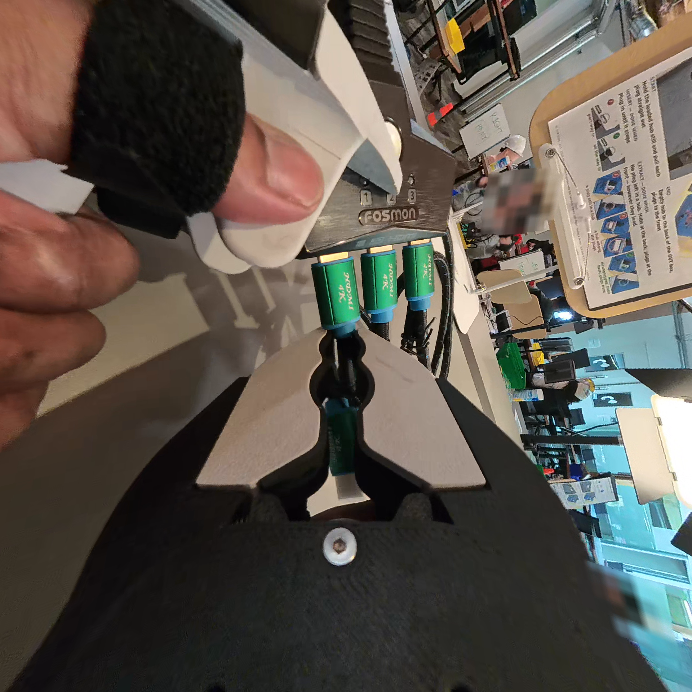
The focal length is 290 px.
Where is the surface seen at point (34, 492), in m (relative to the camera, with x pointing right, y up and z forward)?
(-0.106, -0.050, 0.099)

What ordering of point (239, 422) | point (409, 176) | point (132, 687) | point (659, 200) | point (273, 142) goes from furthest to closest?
point (659, 200)
point (409, 176)
point (239, 422)
point (273, 142)
point (132, 687)

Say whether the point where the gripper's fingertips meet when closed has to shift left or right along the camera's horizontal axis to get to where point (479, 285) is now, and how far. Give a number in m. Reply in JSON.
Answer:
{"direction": "right", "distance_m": 0.246}

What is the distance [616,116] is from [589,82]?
0.057 metres

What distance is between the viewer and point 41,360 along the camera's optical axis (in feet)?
0.208

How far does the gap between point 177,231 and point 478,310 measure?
55.8 centimetres

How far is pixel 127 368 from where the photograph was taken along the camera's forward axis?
12.5 centimetres

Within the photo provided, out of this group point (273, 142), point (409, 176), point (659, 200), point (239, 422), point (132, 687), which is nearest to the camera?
point (132, 687)

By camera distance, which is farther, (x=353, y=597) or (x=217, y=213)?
(x=217, y=213)

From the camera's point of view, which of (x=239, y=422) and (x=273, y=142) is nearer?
(x=273, y=142)

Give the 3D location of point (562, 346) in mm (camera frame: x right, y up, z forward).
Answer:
(2460, -10, 3306)

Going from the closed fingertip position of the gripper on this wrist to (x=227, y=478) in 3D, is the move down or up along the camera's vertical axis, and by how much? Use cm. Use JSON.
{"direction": "down", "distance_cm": 3.8}

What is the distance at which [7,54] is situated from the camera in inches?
1.39

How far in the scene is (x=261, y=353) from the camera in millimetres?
177

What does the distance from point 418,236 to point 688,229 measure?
0.515 metres

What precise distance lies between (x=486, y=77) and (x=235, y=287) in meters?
7.013

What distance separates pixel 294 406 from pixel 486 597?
0.057 meters

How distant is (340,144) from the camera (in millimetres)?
79

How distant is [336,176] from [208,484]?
0.277 feet

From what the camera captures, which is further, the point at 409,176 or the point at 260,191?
the point at 409,176

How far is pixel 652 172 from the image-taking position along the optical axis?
385mm

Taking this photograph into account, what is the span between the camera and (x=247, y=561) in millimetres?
48

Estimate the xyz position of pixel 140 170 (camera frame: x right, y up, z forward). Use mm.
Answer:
(-34, 29, 48)

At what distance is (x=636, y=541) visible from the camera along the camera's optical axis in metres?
4.820

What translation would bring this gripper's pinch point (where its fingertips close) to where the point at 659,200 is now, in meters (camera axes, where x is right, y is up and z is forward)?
(0.424, 0.189, 0.247)

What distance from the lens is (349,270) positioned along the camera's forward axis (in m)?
0.113

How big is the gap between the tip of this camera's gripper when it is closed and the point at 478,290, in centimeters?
46.4
